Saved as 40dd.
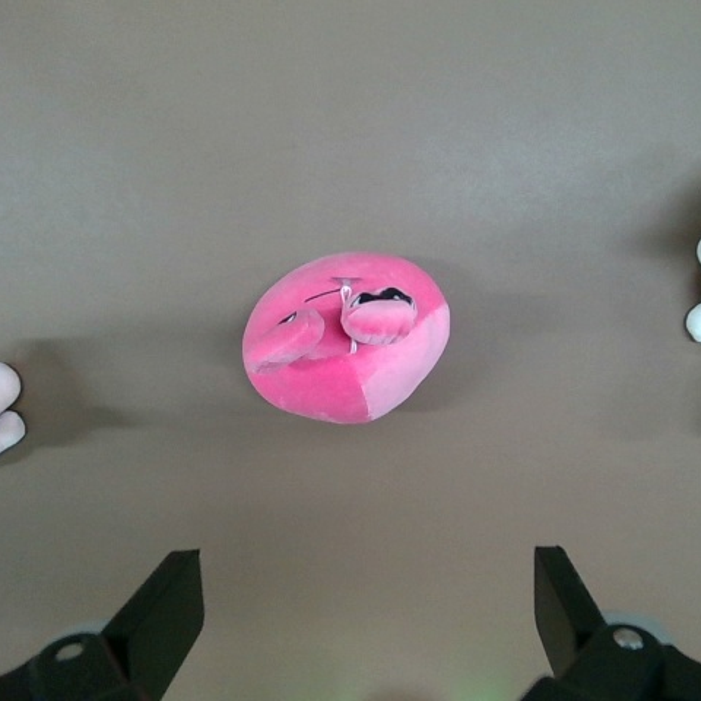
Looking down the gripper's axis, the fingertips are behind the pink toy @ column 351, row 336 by 24.7 centimeters.
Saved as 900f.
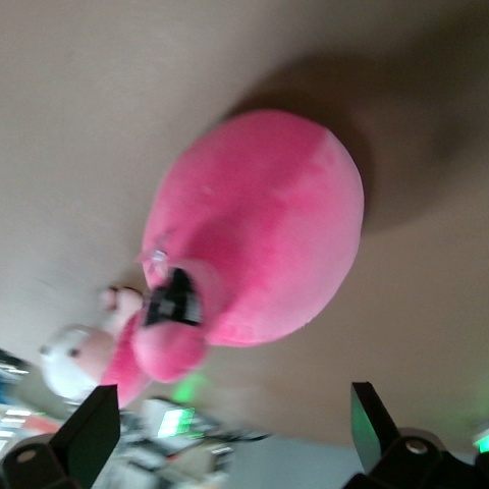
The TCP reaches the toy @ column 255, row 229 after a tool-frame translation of 0.7 centimeters to the right, 6.2 centimeters up and 6.1 centimeters forward.
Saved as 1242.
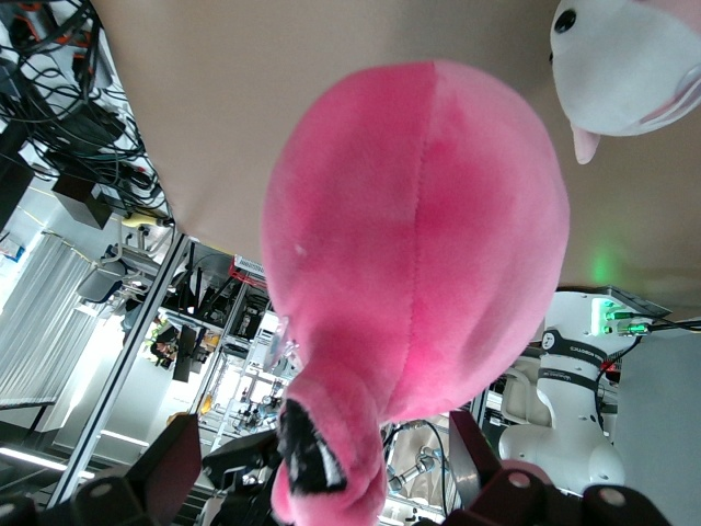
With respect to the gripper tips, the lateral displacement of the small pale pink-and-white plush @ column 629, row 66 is 18.2 centimeters to the right.
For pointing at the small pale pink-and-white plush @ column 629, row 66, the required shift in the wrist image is up.
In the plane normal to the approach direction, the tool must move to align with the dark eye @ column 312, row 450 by 0.9 centimeters to the left and 3.7 centimeters down.
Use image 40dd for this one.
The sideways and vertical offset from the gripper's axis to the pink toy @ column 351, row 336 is 2.6 centimeters to the left and 4.3 centimeters up.
